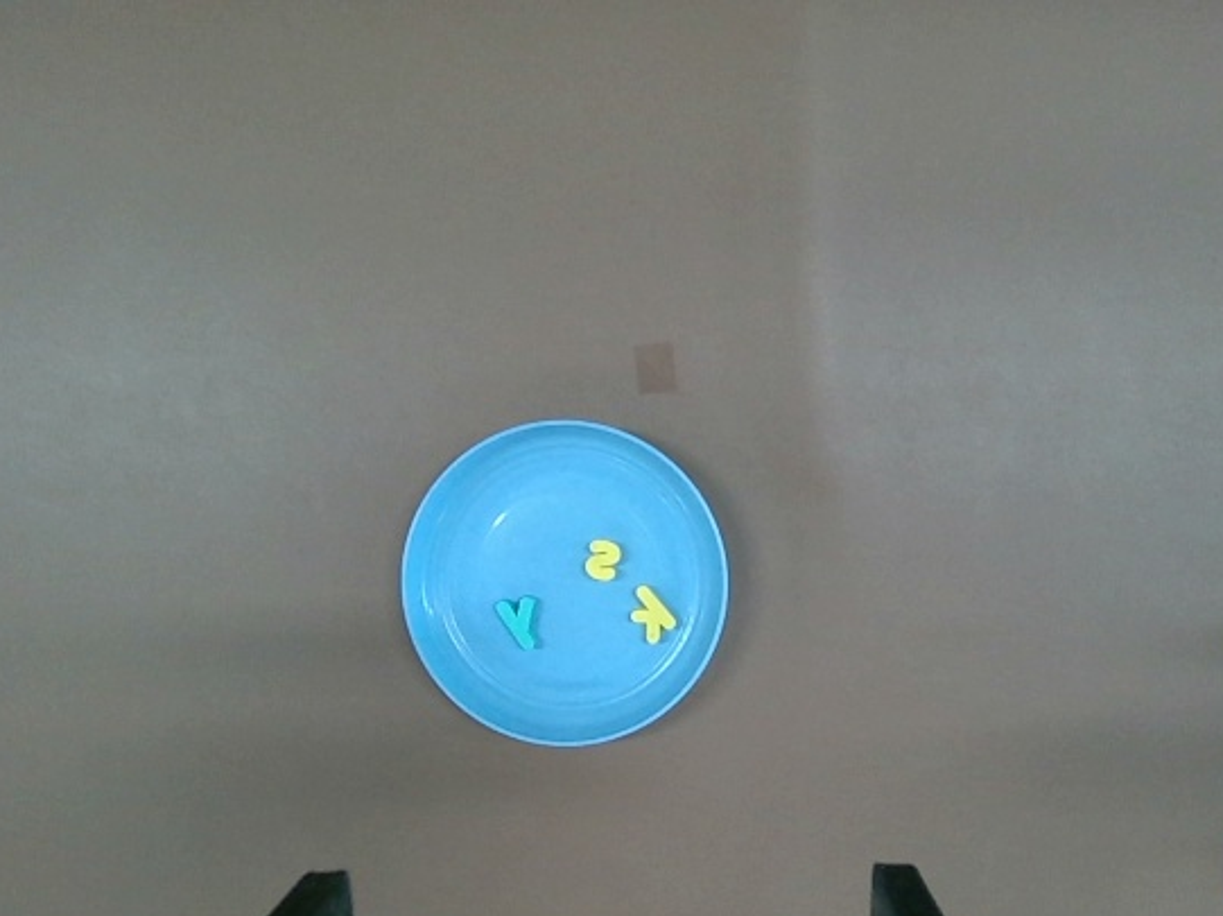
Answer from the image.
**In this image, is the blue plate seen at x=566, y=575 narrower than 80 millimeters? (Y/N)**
N

